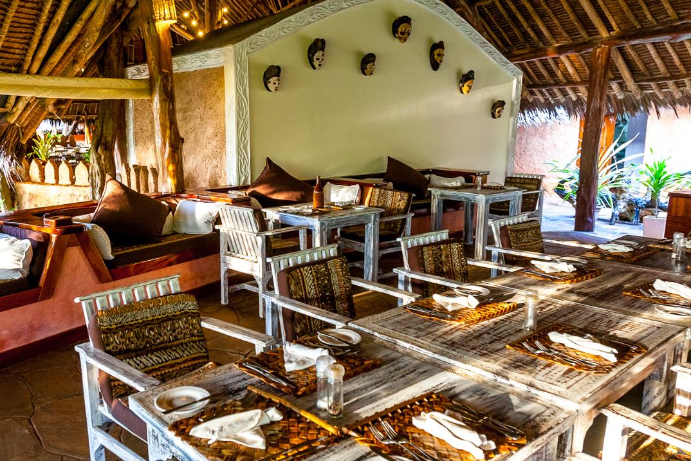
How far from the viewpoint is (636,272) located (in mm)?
3196

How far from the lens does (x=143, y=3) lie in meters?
5.86

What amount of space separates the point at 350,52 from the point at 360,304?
3360mm

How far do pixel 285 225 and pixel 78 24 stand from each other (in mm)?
3450

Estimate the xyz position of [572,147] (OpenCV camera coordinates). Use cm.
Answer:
(495, -184, 1285)

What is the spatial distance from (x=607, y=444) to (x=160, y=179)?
5462mm

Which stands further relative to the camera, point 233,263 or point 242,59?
point 242,59

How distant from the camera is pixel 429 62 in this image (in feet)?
25.1

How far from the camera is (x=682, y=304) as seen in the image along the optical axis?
260cm

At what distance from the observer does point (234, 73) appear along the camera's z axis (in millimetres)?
5610

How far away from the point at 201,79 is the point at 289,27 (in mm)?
1147

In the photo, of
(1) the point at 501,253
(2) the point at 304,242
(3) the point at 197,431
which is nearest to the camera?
(3) the point at 197,431

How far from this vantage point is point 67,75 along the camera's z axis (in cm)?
636

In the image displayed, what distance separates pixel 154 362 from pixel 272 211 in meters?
2.63

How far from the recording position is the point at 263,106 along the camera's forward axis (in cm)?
596

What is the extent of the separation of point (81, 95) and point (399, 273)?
14.7 ft

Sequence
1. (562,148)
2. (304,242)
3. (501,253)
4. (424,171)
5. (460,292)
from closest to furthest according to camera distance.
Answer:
1. (460,292)
2. (501,253)
3. (304,242)
4. (424,171)
5. (562,148)

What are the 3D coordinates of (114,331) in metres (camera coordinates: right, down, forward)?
(-0.90, 0.39, 2.08)

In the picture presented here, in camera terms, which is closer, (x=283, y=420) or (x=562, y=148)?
(x=283, y=420)

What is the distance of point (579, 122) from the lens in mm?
12390

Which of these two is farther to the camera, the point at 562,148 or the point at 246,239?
the point at 562,148

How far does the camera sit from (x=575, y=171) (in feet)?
37.7

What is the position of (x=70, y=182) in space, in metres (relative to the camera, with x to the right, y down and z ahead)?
(-3.94, -0.68, 7.62)
